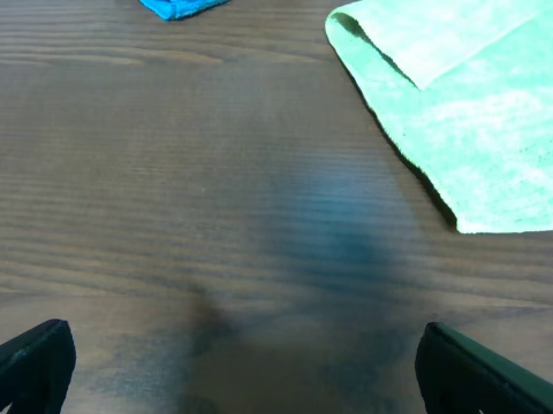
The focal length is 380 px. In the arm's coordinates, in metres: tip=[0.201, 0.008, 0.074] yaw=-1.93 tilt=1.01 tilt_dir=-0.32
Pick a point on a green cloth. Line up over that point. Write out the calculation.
Green cloth: pixel (498, 122)
Where the gripper would land: (247, 381)
Gap right in the image ≈ 0.161 m
Gap up in the image ≈ 0.151 m
Image right, in the arm's axes = (cos(yaw), sin(yaw)) = (cos(-1.93), sin(-1.93)) = (-0.352, -0.936)
Image up, in the arm's axes = (-sin(yaw), cos(yaw)) = (0.936, -0.352)
Move = gap right × image right + gap up × image up = 0.161 × (-0.352, -0.936) + 0.151 × (0.936, -0.352) = (0.085, -0.204) m
Goal = tip + move = (0.201, 0.008) + (0.085, -0.204) = (0.286, -0.196) m
Distance to move = √(0.085² + (-0.204)²) = 0.221 m
Lined up already (within 0.02 m)? 0.221 ≥ 0.02, so no
